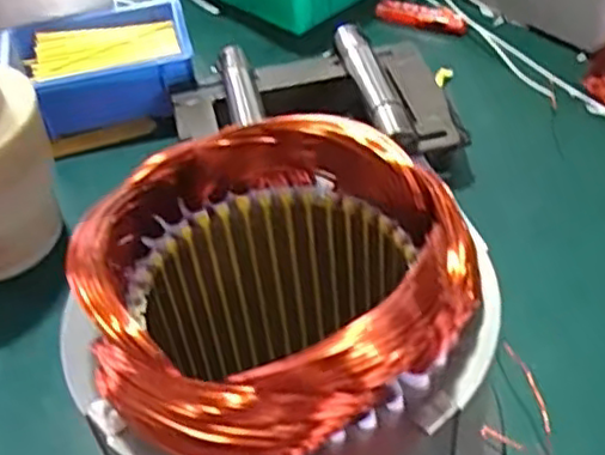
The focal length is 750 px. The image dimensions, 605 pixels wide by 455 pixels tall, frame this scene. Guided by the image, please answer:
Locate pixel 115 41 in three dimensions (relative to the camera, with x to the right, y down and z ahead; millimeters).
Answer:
(-155, -153, 633)

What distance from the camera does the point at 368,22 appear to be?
0.686 m

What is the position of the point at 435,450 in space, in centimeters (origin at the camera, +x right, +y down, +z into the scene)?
(4.3, 7.2, 24.1)

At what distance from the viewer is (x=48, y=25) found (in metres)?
0.650

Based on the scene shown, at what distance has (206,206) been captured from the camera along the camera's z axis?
12.46 inches

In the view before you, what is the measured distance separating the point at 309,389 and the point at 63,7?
1.813 ft

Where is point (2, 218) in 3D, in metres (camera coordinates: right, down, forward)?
(-0.183, -0.005, 0.463)

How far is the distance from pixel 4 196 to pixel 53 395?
120 millimetres

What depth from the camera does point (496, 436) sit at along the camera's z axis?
0.374 m

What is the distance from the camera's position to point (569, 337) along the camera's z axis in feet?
1.439

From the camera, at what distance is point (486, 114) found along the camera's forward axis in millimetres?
594

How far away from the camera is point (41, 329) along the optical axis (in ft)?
1.534

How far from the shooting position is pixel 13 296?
50.0cm

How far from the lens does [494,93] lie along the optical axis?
0.609 meters
